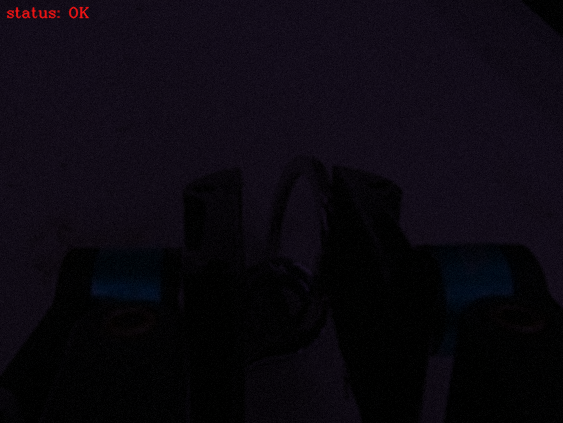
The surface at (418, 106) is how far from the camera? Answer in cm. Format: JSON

{"estimate_cm": 14.9}

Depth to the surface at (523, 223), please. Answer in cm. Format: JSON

{"estimate_cm": 13.6}

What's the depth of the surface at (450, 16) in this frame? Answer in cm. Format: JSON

{"estimate_cm": 16.7}

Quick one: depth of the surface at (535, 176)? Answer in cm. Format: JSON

{"estimate_cm": 14.3}

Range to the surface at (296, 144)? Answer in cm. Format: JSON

{"estimate_cm": 13.9}

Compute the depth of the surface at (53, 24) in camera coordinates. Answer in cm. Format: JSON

{"estimate_cm": 14.8}

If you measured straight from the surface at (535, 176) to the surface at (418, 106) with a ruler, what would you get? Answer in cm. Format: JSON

{"estimate_cm": 3.0}

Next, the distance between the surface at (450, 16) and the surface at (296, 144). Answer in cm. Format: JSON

{"estimate_cm": 6.0}

